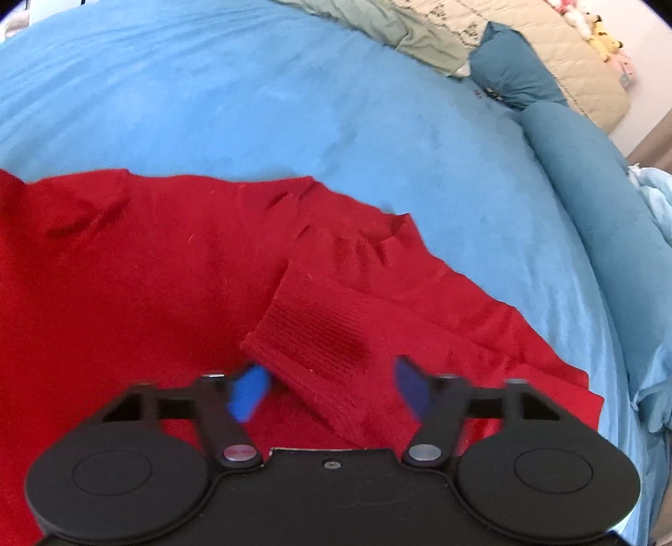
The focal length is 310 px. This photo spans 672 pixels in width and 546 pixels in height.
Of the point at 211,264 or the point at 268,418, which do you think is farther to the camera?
the point at 211,264

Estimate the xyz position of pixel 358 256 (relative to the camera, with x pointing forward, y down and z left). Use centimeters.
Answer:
(20.6, -2.4, -1.5)

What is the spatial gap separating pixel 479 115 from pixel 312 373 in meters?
0.722

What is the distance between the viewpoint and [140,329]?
0.128 meters

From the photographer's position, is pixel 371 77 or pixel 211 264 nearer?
pixel 211 264

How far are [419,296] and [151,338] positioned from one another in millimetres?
168

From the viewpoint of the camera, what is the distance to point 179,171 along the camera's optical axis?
0.183 metres

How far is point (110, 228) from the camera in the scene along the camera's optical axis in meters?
0.143

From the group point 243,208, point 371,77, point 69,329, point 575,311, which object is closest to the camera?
point 69,329

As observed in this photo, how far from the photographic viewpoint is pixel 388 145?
31.4 cm

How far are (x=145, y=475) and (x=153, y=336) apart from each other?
0.322 ft

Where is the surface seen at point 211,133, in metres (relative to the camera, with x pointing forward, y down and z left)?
(0.214, -0.129, 0.100)

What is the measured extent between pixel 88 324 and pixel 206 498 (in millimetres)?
121

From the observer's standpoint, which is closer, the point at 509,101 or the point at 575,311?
the point at 575,311

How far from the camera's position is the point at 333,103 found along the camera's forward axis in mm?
320

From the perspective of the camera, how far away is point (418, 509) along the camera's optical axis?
45 millimetres

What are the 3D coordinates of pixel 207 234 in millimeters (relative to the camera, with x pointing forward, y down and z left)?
(167, -34, 74)

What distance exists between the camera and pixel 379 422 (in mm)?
152

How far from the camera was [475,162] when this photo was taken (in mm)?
405

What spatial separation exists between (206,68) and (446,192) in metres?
0.310

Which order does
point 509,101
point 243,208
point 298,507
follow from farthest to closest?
point 509,101 > point 243,208 > point 298,507

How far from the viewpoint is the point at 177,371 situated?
5.07 inches

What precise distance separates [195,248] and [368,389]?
12.1 centimetres
